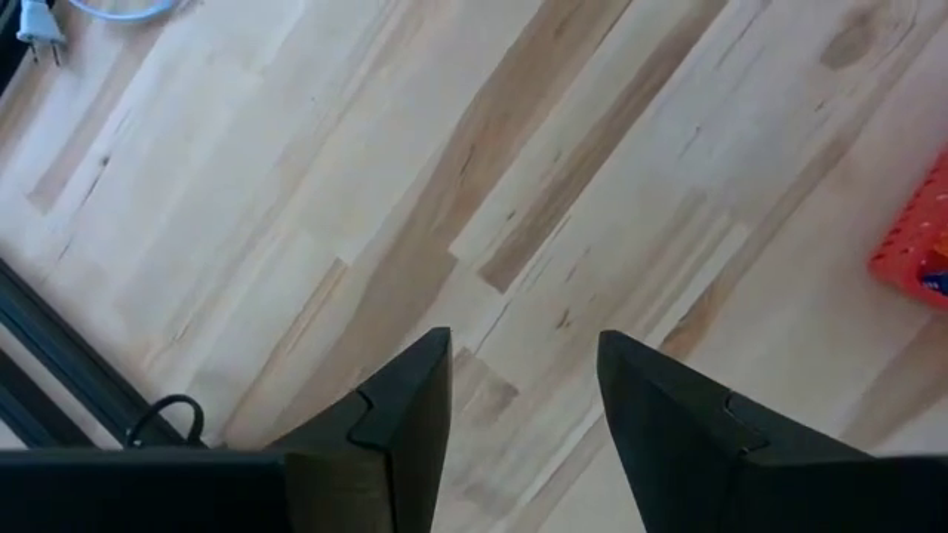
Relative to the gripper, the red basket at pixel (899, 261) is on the right.
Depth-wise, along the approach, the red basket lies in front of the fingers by 10 cm.
